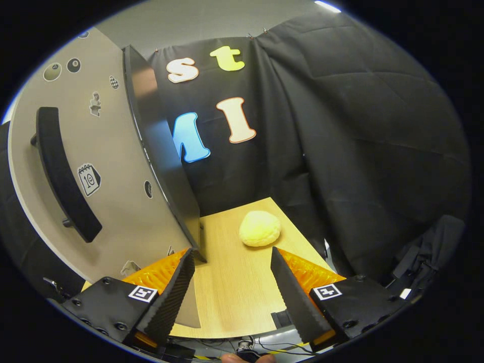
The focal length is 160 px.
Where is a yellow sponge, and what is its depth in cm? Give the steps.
Position in the image: (260, 228)
Edges: (239, 228), (281, 228)
Apparent span = 281 - 239 = 42 px
Physical span ~ 15.8 cm
Distance = focal length * physical span / apparent span = 160 * 15.8 / 42 = 60.2 cm
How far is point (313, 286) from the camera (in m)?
0.074
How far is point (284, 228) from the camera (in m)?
0.636
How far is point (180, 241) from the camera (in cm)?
39.9
